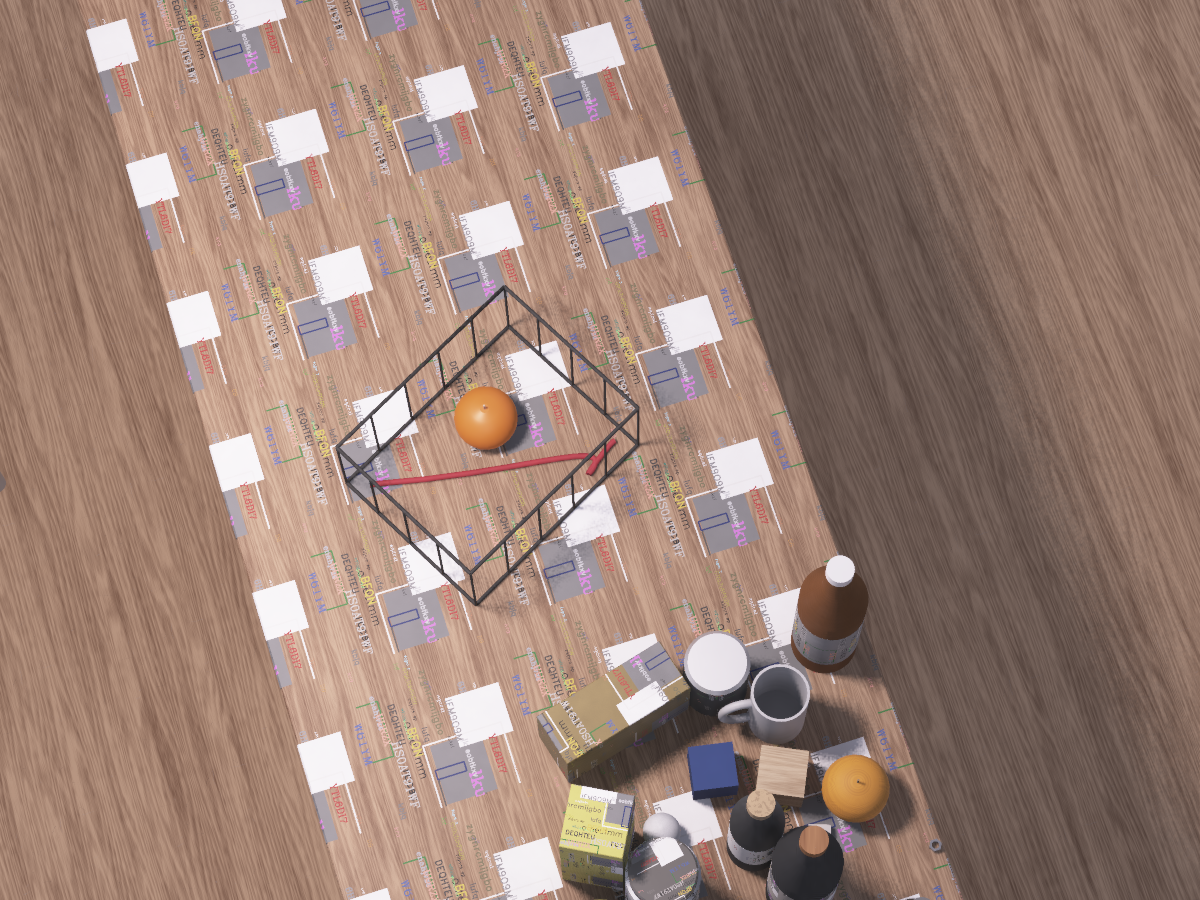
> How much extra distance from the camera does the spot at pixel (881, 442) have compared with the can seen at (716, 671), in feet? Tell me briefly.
About 3.6 ft.
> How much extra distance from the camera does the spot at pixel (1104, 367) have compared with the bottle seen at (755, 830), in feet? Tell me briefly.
About 4.1 ft.
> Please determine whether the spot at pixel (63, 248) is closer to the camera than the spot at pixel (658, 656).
Nope.
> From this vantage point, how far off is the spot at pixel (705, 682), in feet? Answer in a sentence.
It's 11.3 ft away.
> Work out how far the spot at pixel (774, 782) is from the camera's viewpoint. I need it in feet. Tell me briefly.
Approximately 11.4 ft.
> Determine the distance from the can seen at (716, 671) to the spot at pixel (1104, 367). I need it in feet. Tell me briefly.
Roughly 4.4 ft in a straight line.
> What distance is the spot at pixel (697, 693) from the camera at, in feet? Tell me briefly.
Depth: 11.4 ft.
